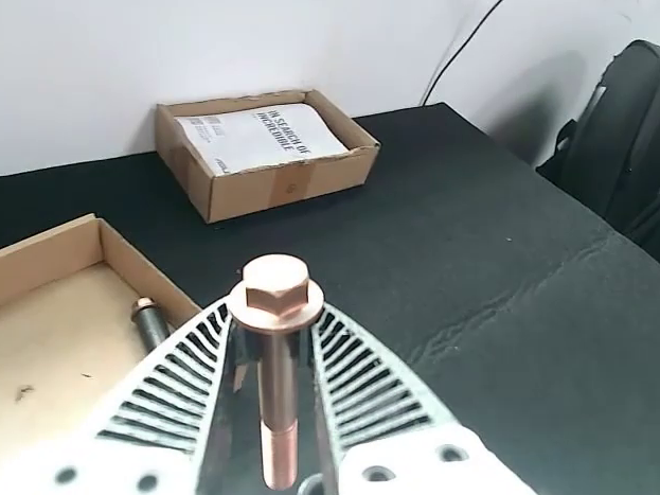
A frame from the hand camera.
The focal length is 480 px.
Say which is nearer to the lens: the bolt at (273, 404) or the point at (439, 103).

The bolt at (273, 404)

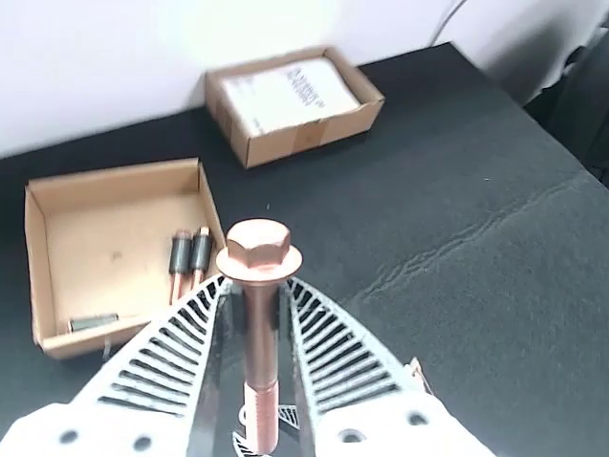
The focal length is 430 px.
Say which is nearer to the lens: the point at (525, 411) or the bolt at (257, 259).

The bolt at (257, 259)

